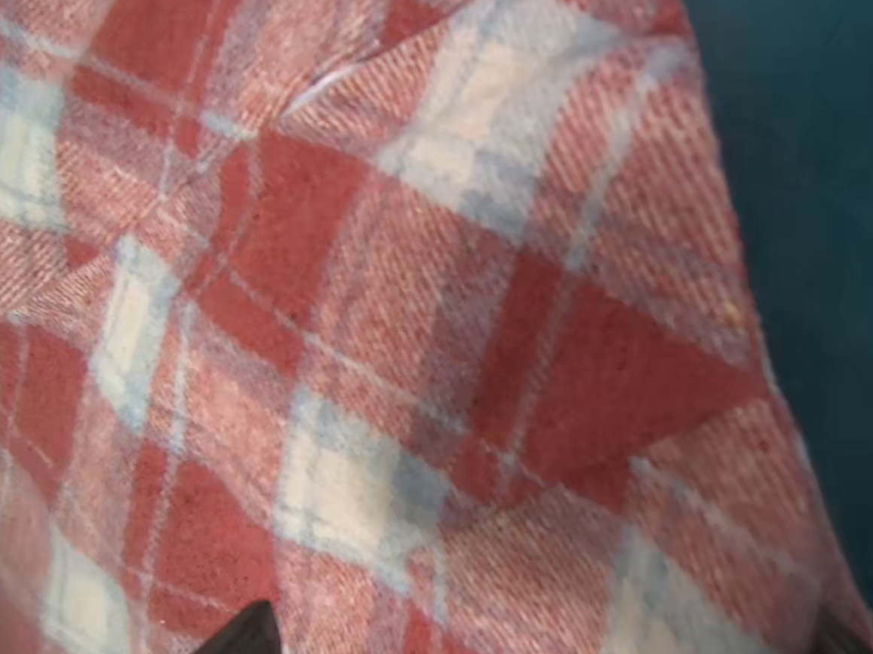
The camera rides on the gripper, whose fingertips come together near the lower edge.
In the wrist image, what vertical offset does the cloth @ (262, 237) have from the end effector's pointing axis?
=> 5 cm up.
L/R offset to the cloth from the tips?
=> 6 cm left.
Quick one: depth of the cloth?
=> 12 cm.
